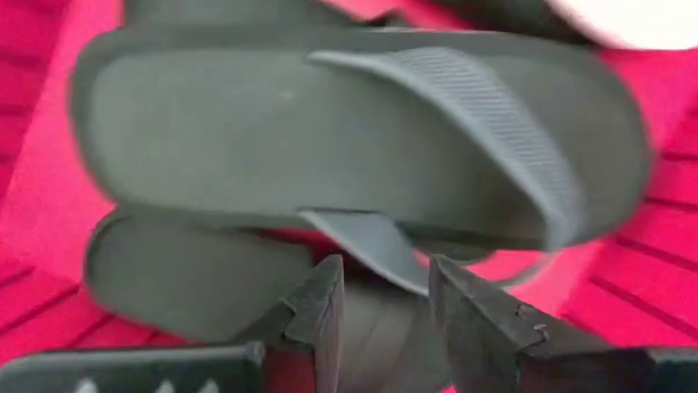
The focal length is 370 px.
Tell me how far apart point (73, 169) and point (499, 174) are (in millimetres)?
265

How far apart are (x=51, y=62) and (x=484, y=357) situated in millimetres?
297

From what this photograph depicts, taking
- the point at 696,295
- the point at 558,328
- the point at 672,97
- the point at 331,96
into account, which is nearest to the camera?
the point at 558,328

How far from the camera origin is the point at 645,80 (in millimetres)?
244

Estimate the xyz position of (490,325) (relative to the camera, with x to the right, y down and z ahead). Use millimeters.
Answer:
(27, 24, 69)

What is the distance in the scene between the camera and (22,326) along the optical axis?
21.2 cm

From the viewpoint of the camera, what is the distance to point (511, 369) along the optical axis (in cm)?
6.2

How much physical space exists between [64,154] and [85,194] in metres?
0.03

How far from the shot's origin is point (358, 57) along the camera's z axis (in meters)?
0.14

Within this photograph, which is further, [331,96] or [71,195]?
[71,195]

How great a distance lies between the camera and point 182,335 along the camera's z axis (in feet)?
0.77

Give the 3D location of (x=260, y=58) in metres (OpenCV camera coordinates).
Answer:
(-0.035, -0.054, 0.144)

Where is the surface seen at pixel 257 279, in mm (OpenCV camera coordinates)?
(-56, 51, 225)

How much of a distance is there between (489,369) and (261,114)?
0.12 meters

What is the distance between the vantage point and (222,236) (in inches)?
8.92

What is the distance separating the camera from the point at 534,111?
0.14 metres

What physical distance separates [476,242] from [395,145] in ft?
0.19

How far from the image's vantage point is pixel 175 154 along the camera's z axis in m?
0.16

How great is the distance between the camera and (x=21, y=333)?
0.21 meters

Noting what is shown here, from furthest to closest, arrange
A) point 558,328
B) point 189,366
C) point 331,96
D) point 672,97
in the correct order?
1. point 672,97
2. point 331,96
3. point 558,328
4. point 189,366

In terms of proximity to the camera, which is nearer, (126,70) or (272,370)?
(272,370)

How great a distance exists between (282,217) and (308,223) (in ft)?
0.04
